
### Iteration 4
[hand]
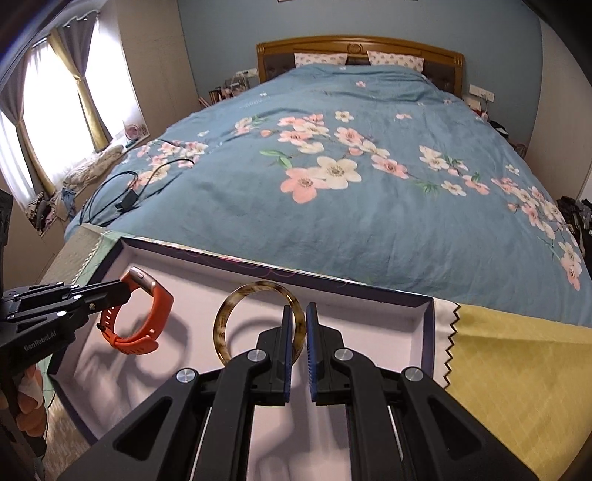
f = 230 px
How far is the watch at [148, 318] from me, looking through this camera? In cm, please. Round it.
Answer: roughly 12 centimetres
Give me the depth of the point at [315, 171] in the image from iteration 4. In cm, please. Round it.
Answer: roughly 38 centimetres
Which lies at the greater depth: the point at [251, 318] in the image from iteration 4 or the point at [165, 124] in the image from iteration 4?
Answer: the point at [165, 124] in the image from iteration 4

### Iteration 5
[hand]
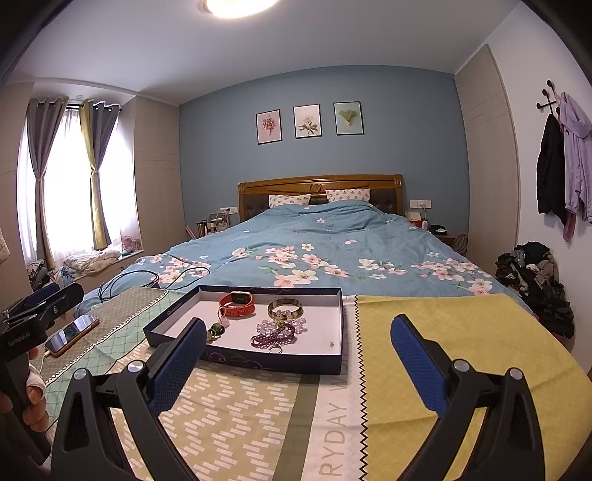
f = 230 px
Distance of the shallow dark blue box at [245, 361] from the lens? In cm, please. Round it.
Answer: roughly 26 centimetres
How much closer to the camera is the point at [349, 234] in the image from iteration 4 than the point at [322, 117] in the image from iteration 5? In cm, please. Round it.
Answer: 184 centimetres
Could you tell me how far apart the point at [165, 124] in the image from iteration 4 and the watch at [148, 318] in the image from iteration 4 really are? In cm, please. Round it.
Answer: roughly 260 centimetres
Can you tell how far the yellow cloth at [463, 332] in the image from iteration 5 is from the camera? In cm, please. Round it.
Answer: roughly 27 centimetres
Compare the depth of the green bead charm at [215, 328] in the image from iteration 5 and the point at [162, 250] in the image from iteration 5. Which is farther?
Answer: the point at [162, 250] in the image from iteration 5
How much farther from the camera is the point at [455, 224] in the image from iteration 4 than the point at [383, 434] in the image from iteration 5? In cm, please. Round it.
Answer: 15 centimetres
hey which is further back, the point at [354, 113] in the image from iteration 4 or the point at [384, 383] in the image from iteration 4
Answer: the point at [354, 113] in the image from iteration 4
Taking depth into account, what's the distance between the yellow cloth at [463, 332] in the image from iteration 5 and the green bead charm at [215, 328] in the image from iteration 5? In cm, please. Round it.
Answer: roughly 39 centimetres
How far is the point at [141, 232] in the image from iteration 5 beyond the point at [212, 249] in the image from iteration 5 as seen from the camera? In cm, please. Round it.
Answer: roughly 88 centimetres
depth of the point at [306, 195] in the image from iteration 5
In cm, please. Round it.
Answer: roughly 226 centimetres
